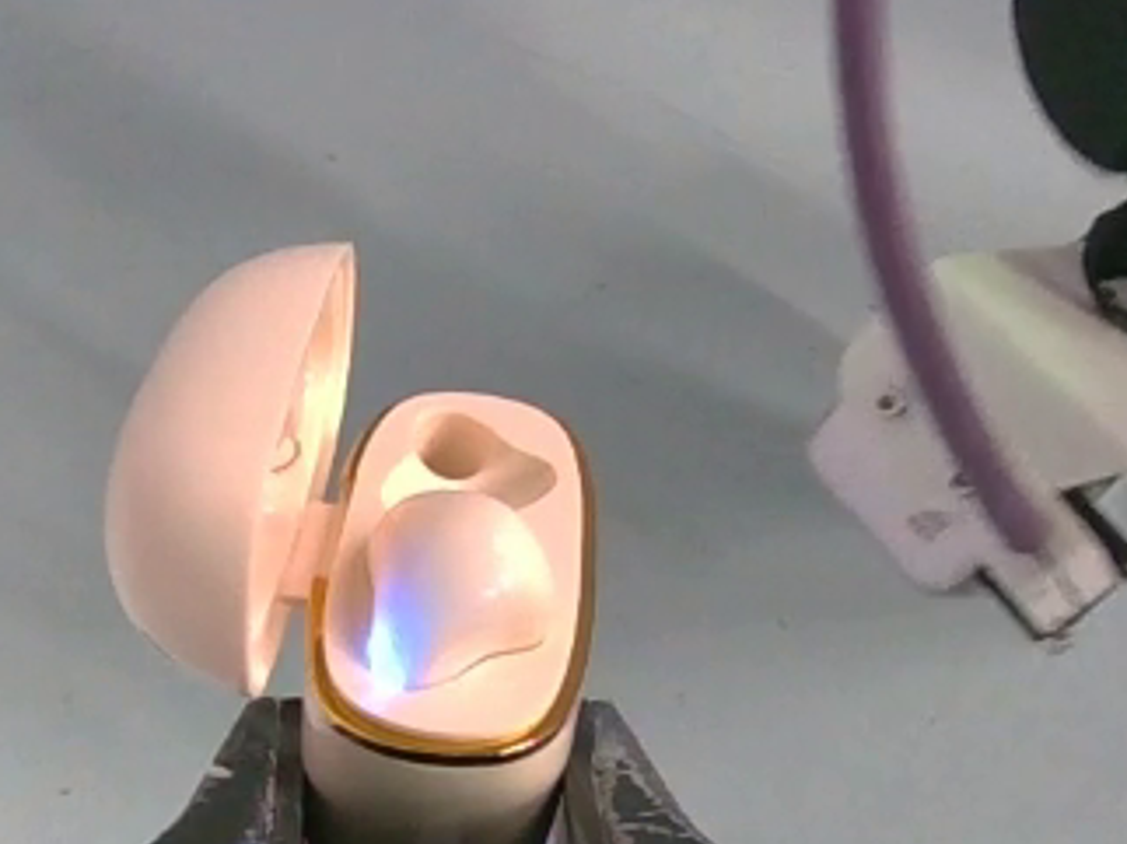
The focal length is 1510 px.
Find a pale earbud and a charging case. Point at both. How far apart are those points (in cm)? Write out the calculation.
Pale earbud: at (453, 551), depth ≈ 11.3 cm
Charging case: at (246, 544), depth ≈ 11.6 cm
Difference in the image plane ≈ 1.6 cm
Depth difference = 11.6 - 11.3 = 0.3 cm
Straight-line distance = √(difference in the image plane² + depth difference²) = √(1.6² + 0.3²) = 1.6 cm
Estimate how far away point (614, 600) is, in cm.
40.2
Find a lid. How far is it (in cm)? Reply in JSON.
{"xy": [236, 411], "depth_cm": 12.0}
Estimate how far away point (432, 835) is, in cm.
11.7
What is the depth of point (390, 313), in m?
0.430
